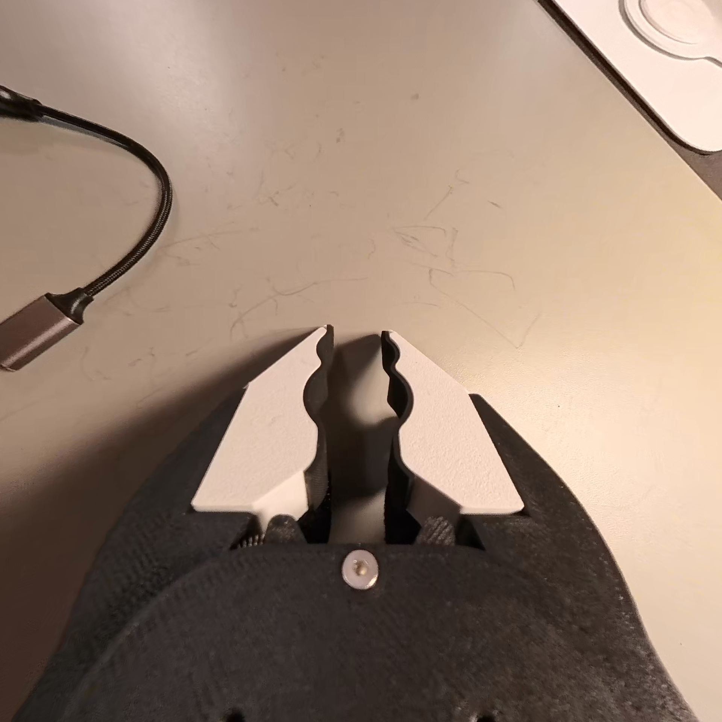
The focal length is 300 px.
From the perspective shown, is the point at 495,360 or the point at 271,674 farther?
the point at 495,360

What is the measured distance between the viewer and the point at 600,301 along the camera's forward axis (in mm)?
180

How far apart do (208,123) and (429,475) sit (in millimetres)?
223

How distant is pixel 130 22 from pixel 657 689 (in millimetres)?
348

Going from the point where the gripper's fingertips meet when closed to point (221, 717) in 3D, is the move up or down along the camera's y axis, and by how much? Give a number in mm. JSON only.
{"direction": "down", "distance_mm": 57}

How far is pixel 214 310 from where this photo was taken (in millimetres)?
151

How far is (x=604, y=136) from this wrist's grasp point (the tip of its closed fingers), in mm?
235

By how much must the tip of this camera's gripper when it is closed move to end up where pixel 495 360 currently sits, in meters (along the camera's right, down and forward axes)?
(0.074, 0.013, 0.009)

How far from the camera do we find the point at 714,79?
0.785 feet

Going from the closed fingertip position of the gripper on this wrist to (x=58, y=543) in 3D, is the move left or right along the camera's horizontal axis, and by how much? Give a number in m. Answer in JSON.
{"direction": "left", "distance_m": 0.119}

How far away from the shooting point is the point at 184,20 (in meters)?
0.19

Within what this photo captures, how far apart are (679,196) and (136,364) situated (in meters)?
0.35

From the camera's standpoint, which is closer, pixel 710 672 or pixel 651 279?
pixel 710 672

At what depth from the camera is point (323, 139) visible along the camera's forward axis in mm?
185

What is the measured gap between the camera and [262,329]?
152 mm

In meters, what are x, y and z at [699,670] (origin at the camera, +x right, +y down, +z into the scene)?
(0.152, 0.140, 0.137)

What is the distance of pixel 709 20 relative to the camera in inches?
9.79

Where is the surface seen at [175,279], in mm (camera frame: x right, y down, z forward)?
(-93, -41, 153)

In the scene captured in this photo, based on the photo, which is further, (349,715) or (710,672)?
(710,672)

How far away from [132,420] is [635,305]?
0.28 m

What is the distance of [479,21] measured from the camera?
229mm

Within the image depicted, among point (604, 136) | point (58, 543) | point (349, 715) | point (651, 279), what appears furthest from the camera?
point (604, 136)

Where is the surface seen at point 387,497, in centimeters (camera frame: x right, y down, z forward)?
(1.2, 6.2, 13.8)

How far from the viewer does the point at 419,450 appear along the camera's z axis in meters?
0.08

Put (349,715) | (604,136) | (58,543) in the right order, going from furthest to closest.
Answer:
(604,136) > (58,543) > (349,715)

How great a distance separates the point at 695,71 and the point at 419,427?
38.2cm
